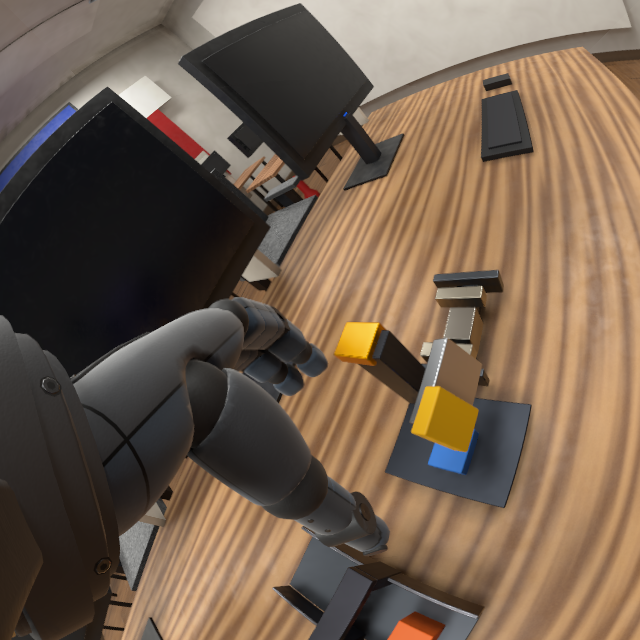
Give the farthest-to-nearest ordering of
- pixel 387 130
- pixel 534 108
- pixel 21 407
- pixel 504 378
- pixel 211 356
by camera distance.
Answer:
1. pixel 387 130
2. pixel 534 108
3. pixel 504 378
4. pixel 211 356
5. pixel 21 407

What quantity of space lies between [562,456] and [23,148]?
13.239ft

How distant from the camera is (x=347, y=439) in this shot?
0.529 meters

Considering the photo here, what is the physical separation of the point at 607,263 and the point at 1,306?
1067 millimetres

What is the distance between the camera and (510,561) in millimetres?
249

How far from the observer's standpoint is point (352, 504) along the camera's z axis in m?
0.089

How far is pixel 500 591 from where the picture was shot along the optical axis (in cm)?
23.0

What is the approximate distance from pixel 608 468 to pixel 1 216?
1.047 m

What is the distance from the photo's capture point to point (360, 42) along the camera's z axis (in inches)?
90.49

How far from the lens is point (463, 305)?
44.9 cm

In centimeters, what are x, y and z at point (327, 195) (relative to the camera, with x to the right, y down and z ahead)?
(3.0, -50.4, 117.1)

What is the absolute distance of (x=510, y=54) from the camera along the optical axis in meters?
1.831

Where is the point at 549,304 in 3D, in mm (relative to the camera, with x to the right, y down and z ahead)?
(371, -25, 398)

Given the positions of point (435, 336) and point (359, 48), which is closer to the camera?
point (435, 336)

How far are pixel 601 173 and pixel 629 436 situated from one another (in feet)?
1.761

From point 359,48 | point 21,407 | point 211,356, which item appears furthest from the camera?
point 359,48

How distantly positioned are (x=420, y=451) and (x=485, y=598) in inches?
9.63

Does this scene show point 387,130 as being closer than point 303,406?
No

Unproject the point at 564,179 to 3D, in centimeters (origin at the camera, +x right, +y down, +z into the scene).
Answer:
(53.4, -30.7, 46.8)

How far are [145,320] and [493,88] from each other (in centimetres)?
140.9

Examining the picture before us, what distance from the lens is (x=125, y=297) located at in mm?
527

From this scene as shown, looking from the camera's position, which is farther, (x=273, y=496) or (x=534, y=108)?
(x=534, y=108)

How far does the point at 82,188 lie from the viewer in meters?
0.444
